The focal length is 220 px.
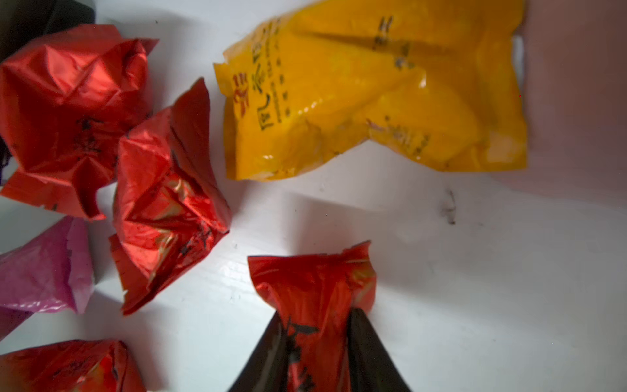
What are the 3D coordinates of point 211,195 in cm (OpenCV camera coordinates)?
(-4.6, 0.0, 9.8)

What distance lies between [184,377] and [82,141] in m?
0.142

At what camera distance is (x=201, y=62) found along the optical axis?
0.111 m

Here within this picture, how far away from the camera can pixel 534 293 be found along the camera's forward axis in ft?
0.352

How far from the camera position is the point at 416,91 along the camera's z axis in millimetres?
65

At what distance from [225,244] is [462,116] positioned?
0.122 metres

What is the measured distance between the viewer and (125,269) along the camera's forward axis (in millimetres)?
102

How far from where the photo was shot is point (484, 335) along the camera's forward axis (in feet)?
0.372

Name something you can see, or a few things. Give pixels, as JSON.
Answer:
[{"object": "red tea bag", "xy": [312, 278]}]

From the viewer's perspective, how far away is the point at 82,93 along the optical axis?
0.286ft

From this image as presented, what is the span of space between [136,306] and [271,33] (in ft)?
0.395

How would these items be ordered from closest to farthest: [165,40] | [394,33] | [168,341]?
[394,33] → [165,40] → [168,341]

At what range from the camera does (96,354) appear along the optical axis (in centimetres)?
13.0

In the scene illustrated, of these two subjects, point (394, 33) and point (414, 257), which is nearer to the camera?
point (394, 33)

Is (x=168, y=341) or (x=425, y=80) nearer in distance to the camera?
(x=425, y=80)

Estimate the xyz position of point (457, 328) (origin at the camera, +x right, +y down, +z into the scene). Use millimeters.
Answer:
(75, 65, 115)

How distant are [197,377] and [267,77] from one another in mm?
172

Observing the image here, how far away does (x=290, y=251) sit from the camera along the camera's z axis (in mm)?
121
